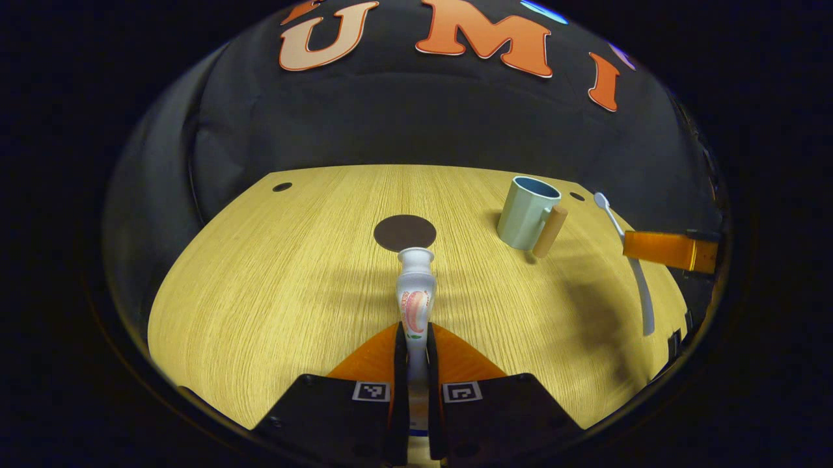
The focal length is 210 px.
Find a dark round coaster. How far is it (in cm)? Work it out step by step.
Position in the image: (403, 231)
Endpoints: (374, 237), (434, 227)
Apparent size = √((434 - 374)² + (237 - 227)²) = 61 px
Actual size ≈ 10.8 cm
Depth = focal length · actual size / apparent size = 210 · 10.8 / 61 = 37.2 cm
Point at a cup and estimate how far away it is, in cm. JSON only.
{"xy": [530, 213], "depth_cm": 27.8}
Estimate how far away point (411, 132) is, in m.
0.53
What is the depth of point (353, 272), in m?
0.29
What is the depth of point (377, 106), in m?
0.46
